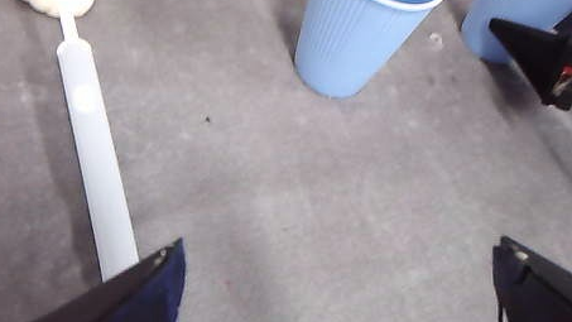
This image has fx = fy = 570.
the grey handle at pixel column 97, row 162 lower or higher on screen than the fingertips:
Higher
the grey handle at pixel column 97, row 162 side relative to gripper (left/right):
Left
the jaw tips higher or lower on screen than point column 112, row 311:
Higher
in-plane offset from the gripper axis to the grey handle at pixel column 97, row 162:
12.8 cm to the left, 4.4 cm down
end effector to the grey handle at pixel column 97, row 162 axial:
16.7 cm
